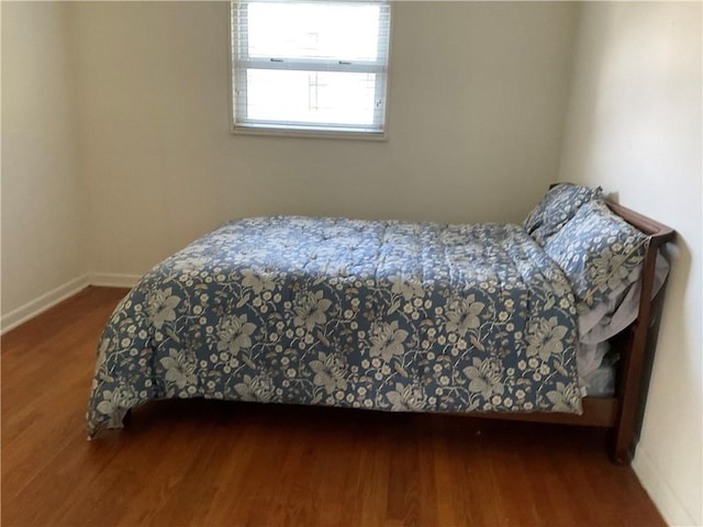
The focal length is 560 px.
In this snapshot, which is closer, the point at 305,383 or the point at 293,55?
the point at 305,383

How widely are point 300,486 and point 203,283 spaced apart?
0.79 metres

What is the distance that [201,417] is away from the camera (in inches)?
87.1

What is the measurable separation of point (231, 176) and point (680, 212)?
256 cm

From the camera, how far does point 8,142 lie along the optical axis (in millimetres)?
2932

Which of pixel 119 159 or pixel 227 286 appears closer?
pixel 227 286

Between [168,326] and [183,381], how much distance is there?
0.69 feet

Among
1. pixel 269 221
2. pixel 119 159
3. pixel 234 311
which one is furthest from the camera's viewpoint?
pixel 119 159

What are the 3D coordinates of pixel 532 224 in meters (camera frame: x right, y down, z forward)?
(0.90, -0.19, 2.78)

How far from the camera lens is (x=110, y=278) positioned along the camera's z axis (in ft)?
12.4

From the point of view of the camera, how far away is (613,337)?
2.04 metres

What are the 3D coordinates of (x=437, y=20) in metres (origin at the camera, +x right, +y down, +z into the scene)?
(0.50, -1.41, 3.24)

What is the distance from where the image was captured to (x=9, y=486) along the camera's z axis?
178 centimetres

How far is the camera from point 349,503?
69.5 inches

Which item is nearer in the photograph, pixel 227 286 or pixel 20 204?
pixel 227 286

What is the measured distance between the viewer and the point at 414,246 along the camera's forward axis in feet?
8.27

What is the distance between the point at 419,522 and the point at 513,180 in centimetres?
229

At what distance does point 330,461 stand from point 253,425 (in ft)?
1.22

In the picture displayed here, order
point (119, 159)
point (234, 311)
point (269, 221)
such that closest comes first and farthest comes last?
1. point (234, 311)
2. point (269, 221)
3. point (119, 159)

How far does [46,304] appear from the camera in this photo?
3316 millimetres

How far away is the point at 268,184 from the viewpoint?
11.7ft

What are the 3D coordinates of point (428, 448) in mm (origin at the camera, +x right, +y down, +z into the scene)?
(286, 684, 2070)

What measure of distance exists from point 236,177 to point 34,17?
138 cm
